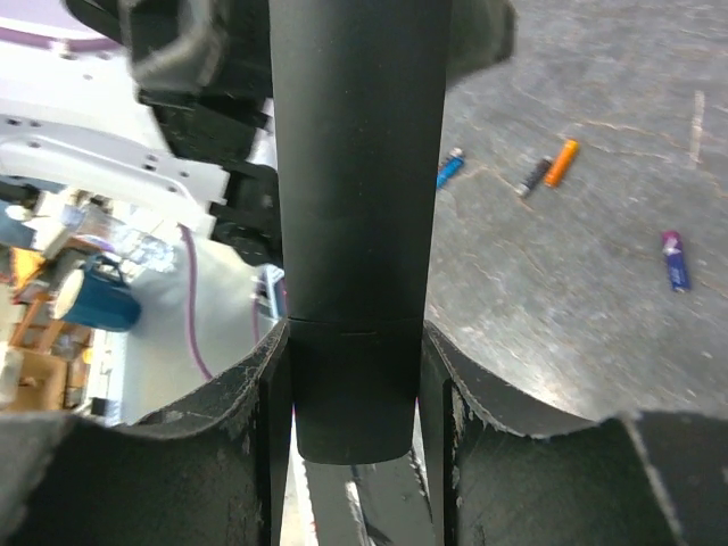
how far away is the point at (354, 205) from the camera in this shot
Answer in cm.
10.6 centimeters.
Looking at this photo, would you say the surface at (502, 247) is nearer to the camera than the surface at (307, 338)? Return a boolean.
False
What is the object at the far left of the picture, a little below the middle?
It is a blue mug lying sideways in the view.
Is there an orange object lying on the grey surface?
Yes, there is.
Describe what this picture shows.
A black gripper and a large dark cylindrical part are seen close up above a grey surface with small batteries scattered on it, with robot equipment and a cluttered room at the left.
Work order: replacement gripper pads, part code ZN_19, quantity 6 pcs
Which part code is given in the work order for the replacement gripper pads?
The part code is ZN_19.
